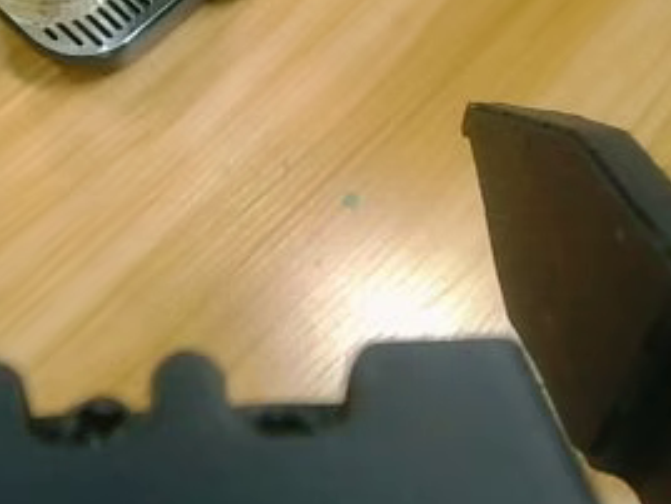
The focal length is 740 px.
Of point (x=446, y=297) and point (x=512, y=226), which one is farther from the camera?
point (x=446, y=297)
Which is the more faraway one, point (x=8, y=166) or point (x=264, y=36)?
point (x=264, y=36)
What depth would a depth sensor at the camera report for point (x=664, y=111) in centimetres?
39.7
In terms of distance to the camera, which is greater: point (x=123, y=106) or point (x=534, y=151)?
point (x=123, y=106)
